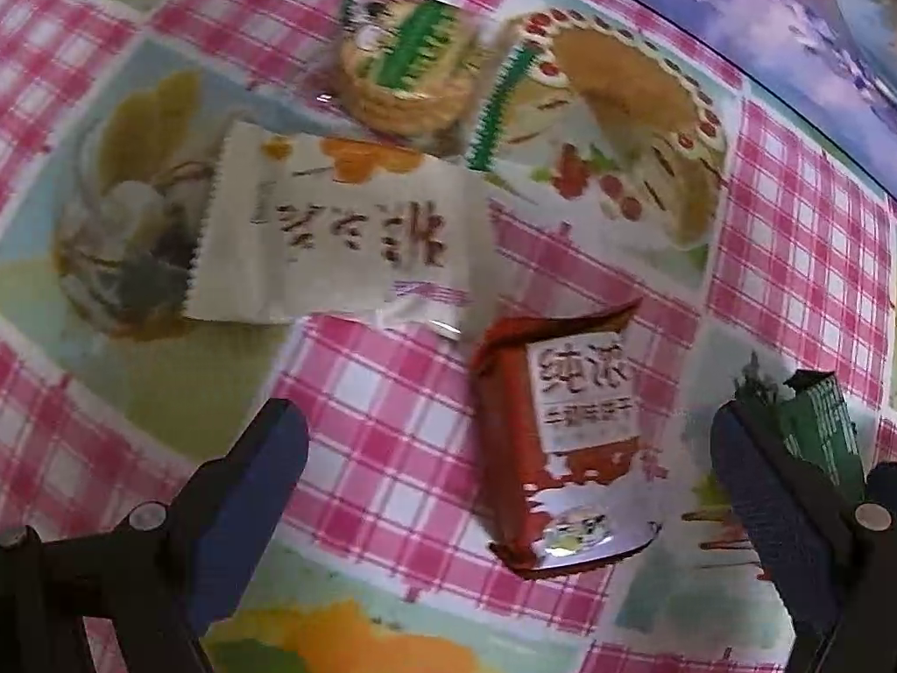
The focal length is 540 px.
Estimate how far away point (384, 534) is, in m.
0.14
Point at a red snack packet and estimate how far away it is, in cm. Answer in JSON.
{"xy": [562, 435], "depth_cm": 13.6}
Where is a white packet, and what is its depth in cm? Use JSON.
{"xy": [332, 233], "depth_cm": 14.3}
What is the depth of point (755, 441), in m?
0.09
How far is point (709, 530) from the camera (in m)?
0.16
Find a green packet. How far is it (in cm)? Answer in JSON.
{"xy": [823, 430], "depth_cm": 16.1}
